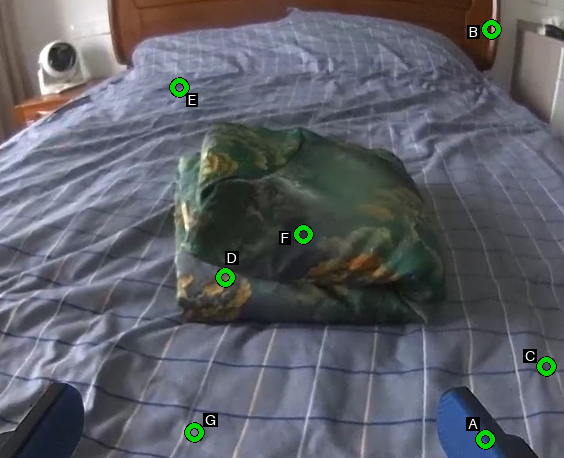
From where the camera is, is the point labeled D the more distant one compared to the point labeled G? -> Yes.
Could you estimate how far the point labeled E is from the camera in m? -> 1.222 m.
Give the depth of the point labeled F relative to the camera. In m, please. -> 0.354 m.
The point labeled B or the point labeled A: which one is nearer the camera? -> The point labeled A.
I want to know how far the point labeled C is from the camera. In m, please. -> 0.325 m.
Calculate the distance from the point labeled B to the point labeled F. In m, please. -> 1.805 m.
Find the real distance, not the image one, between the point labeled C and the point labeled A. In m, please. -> 0.331 m.
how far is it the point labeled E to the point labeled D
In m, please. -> 1.002 m.
